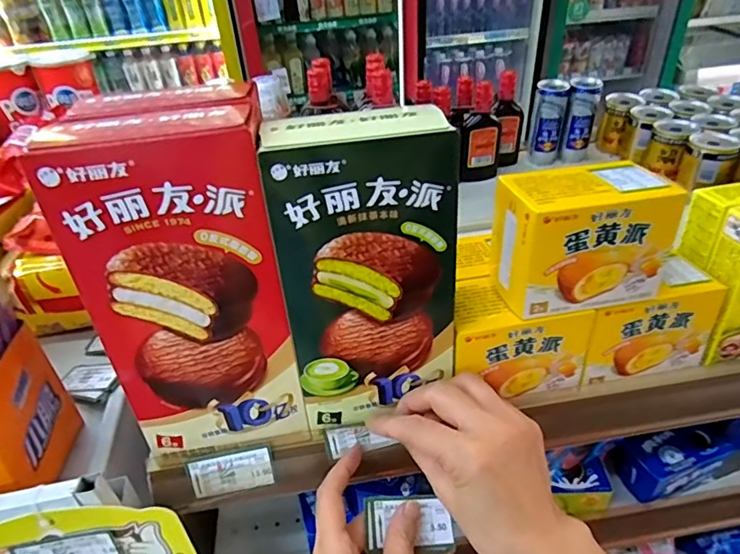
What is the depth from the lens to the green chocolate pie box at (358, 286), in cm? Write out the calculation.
Edges: (313, 115), (360, 424)
Real size across the line of sight ≈ 21.0 cm
Size in pixels = √((360 - 313)² + (424 - 115)²) = 313 px
Focal length ≈ 500 px
Depth = focal length · real size / size in pixels = 500 · 21.0 / 313 = 33.5 cm
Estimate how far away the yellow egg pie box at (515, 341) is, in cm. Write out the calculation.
Edges: (455, 337), (590, 337)
Real size across the line of sight ≈ 10.8 cm
Size in pixels = 590 - 455 = 135 px
Depth = focal length · real size / size in pixels = 500 · 10.8 / 135 = 40.0 cm
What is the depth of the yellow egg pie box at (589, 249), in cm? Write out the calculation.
Edges: (492, 234), (677, 234)
Real size across the line of sight ≈ 13.4 cm
Size in pixels = 677 - 492 = 185 px
Depth = focal length · real size / size in pixels = 500 · 13.4 / 185 = 36.2 cm
